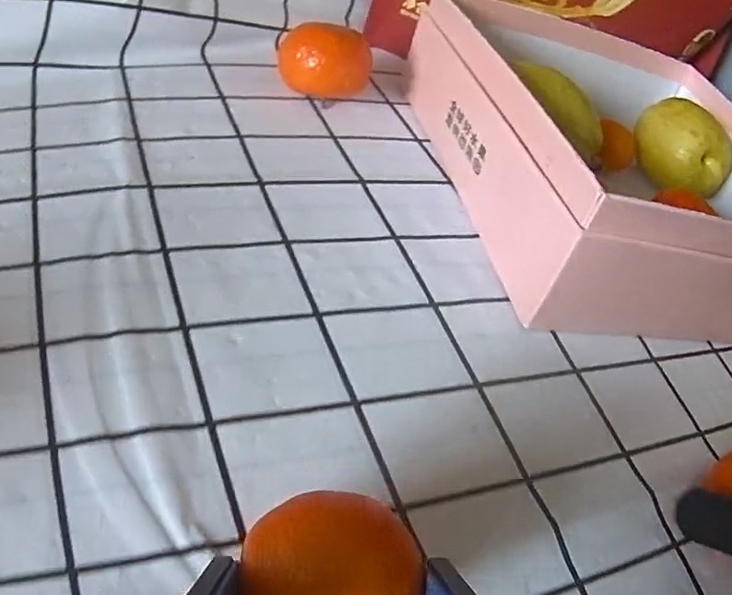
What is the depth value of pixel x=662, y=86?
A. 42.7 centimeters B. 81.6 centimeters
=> A.
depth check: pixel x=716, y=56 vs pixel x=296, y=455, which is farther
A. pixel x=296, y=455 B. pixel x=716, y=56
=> B.
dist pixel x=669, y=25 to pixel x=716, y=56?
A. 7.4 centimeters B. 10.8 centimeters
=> A.
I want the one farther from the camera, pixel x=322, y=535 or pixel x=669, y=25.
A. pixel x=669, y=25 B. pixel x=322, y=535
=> A.
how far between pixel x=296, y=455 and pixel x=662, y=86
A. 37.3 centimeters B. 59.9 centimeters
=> A.
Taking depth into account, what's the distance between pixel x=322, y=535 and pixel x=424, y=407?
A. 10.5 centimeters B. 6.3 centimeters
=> A.
